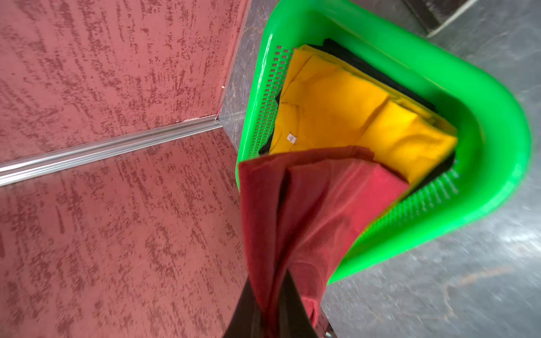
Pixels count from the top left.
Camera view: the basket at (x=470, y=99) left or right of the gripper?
Right.
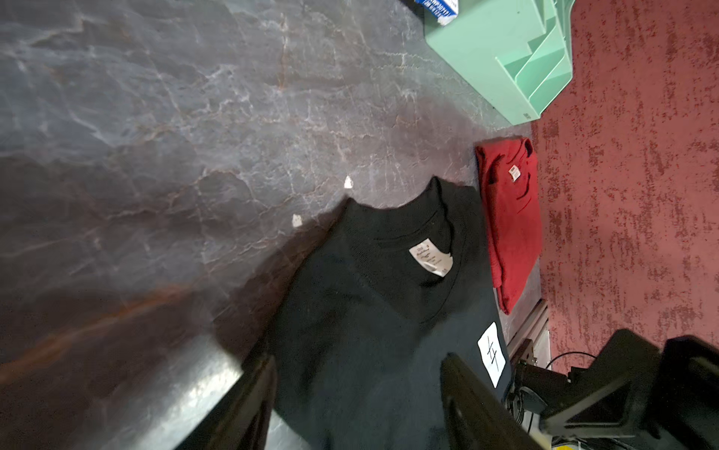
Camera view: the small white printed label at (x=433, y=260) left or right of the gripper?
Right.
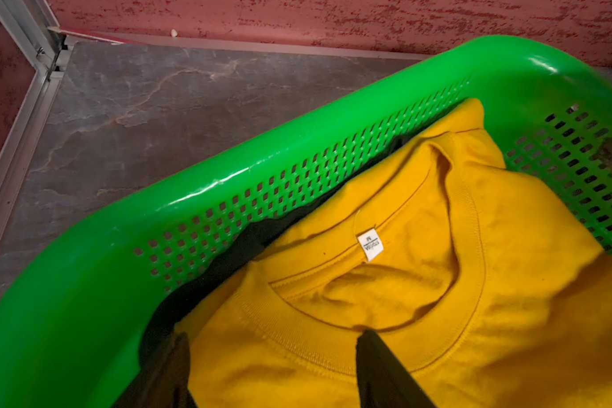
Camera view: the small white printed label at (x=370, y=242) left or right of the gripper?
Right.
